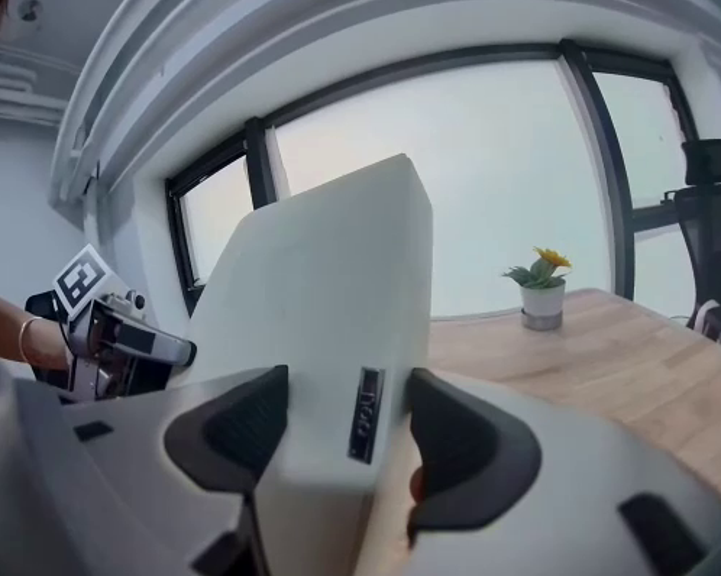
What's the distance from my viewpoint to the spot at 219,128 in mm?
Answer:
886
camera to the spot at 466,128 distance pls
Give it in mm.
Answer:
771
Work out how far the spot at 497,249 is from the camera's viewpoint. Give it in mm.
Answer:
875
depth of the spot at 504,382
Give it in mm.
Answer:
316
Find the depth of the spot at 178,135. Give it in mm.
Answer:
797
What depth would a depth sensor at the camera report for the spot at 232,120 in mm?
Answer:
867
